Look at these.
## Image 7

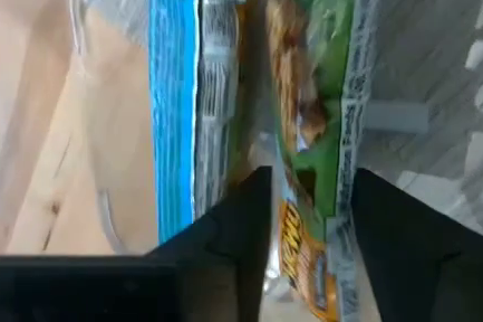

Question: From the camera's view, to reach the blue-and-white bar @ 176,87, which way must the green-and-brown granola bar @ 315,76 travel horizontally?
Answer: left

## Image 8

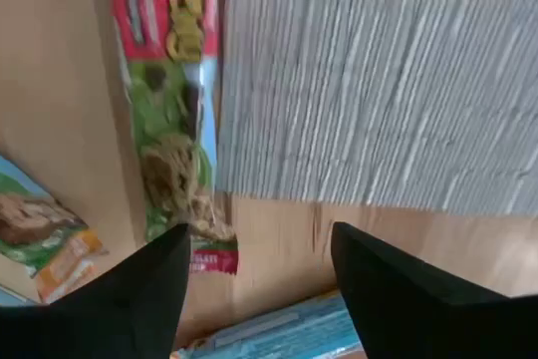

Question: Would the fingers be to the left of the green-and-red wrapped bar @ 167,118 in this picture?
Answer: Nope

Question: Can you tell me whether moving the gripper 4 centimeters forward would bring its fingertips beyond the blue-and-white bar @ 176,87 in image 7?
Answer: Yep

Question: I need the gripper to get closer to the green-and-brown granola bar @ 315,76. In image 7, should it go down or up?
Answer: up

